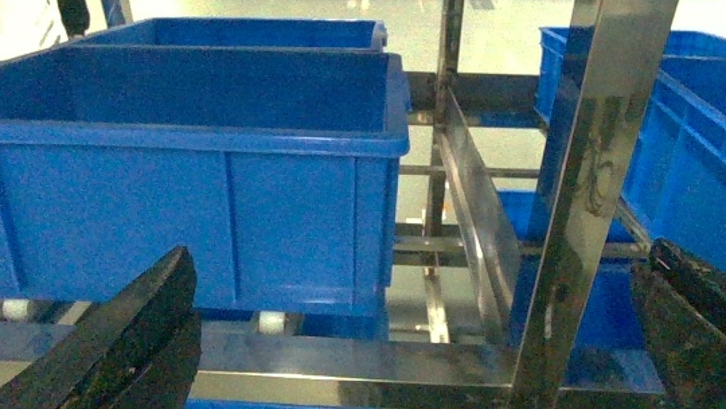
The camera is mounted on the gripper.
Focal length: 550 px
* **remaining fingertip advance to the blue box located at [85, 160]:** 28 cm.
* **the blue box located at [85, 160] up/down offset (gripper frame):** Down: 16 cm.
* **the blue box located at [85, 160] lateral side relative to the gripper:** Left.
